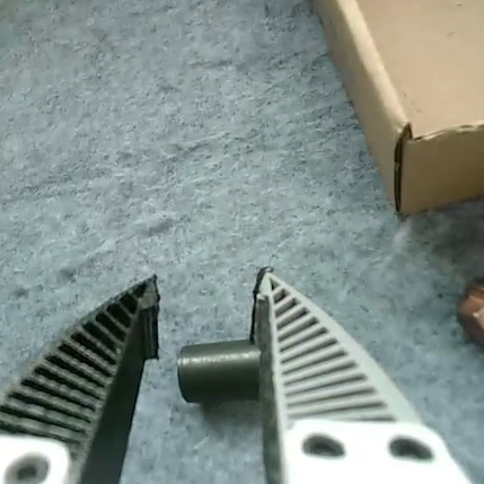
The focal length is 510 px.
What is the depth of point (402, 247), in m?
0.161
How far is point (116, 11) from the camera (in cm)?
26.1
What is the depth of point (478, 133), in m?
0.120
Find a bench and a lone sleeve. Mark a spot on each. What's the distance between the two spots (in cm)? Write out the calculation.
Bench: pixel (52, 112), depth ≈ 24.7 cm
Lone sleeve: pixel (220, 371), depth ≈ 15.1 cm
Difference across the image ≈ 12.1 cm
Depth difference = 24.7 − 15.1 = 9.6 cm
Straight-line distance = √(difference across the image² + depth difference²) = √(12.1² + 9.6²) = 15.4 cm
